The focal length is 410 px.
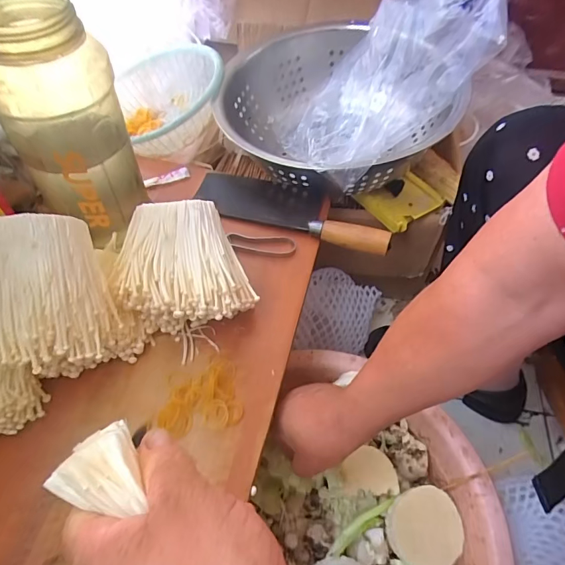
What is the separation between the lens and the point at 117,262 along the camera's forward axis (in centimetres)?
40.5

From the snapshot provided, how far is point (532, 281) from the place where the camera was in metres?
0.244

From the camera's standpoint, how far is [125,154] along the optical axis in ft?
1.377

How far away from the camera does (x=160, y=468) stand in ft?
0.600

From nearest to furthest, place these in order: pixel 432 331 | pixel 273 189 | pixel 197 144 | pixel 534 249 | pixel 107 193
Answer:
pixel 534 249 → pixel 432 331 → pixel 107 193 → pixel 273 189 → pixel 197 144

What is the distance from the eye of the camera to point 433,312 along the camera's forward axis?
287mm

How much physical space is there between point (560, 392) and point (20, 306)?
578 mm

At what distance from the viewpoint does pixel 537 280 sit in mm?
242

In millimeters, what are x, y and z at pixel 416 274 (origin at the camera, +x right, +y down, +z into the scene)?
(239, -15, 730)

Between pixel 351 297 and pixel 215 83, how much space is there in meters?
0.401

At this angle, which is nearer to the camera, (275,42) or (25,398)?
(25,398)

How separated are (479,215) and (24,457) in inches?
18.56

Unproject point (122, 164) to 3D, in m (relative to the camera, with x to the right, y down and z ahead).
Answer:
(-0.165, -0.121, 0.421)

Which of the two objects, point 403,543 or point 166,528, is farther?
point 403,543

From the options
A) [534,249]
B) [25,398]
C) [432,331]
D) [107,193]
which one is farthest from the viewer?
[107,193]

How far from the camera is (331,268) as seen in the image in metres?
0.715

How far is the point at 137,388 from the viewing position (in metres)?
0.409

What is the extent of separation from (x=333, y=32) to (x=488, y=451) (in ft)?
2.407

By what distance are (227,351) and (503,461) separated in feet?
1.568

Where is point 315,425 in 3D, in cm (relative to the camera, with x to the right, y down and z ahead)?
(3.2, 13.7, 39.4)

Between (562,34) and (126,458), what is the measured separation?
1528 millimetres

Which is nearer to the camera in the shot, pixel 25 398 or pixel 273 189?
pixel 25 398

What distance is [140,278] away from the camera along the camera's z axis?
1.256ft
